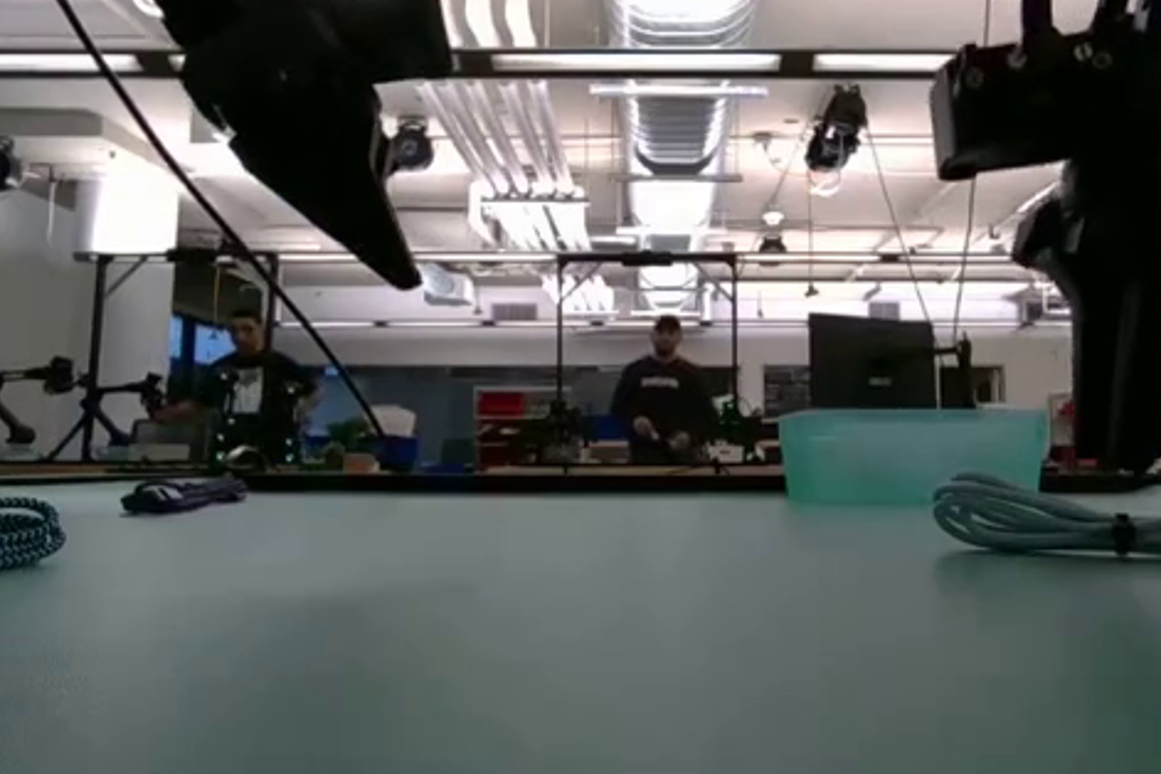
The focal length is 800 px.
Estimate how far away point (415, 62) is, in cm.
39.5
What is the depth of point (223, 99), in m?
0.286
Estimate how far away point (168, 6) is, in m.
0.350
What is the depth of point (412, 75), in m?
0.410
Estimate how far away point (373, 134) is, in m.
0.357
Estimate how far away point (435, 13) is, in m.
0.371
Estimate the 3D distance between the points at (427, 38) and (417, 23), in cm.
0.8
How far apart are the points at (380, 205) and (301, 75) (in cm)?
8.1
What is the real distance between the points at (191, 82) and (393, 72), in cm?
13.0
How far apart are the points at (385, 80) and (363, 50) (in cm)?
3.9
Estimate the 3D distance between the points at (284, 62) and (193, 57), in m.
0.030
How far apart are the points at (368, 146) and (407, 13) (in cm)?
6.5
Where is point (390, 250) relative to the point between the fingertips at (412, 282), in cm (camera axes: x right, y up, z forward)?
-0.6, 1.3, -1.5
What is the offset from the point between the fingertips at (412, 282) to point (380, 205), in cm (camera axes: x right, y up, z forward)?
-0.8, 3.3, -2.1
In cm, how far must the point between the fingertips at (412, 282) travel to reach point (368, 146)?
6.6
